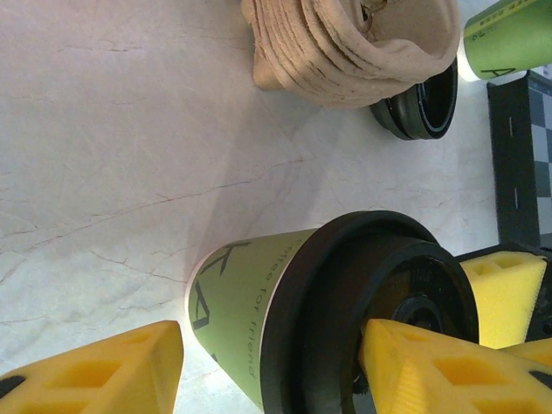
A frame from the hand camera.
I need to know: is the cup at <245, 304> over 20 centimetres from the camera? no
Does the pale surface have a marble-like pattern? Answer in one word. Yes
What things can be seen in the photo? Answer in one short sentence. There are green paper cups, black lids, a beige pulp-like container, a black-edged checkered object and yellow gripper fingers on a pale marbled surface.
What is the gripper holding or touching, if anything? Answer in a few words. It seems to touch a black lid.
